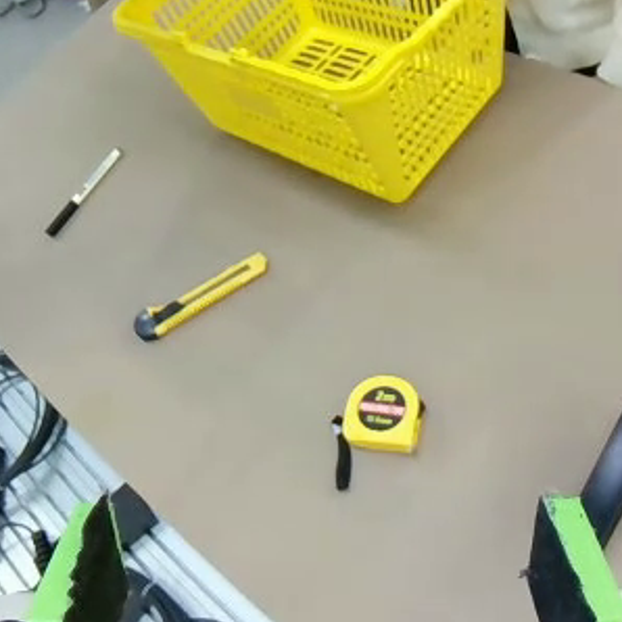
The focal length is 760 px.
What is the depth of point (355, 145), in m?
0.647
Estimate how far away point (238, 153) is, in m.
0.837
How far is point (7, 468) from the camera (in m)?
0.881
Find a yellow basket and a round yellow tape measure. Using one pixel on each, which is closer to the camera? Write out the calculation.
Yellow basket: pixel (347, 53), depth ≈ 86.9 cm
Round yellow tape measure: pixel (385, 408), depth ≈ 58.3 cm
Comparison: 58.3 < 86.9
Closer to the camera: round yellow tape measure
